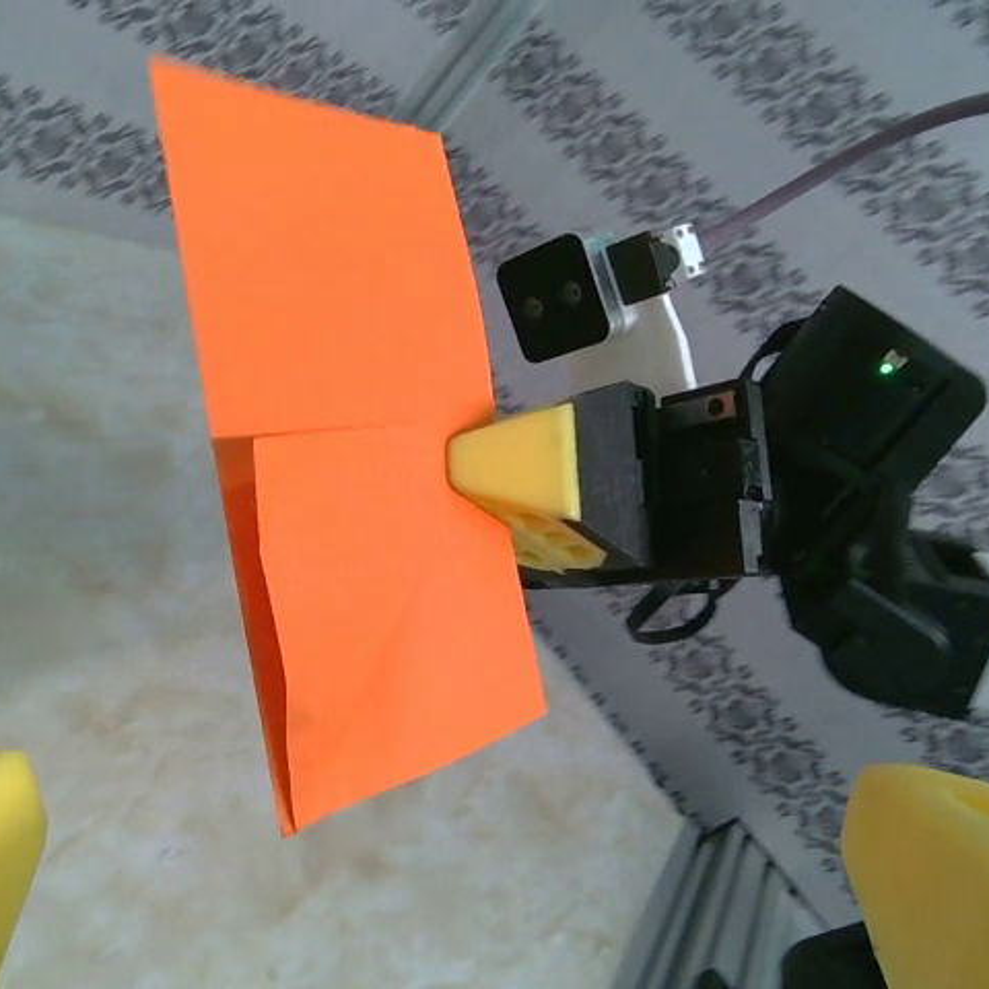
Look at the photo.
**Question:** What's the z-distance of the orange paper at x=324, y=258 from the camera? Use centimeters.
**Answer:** approximately 20.4 cm

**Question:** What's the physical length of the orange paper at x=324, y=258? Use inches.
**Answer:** approximately 6.9 in

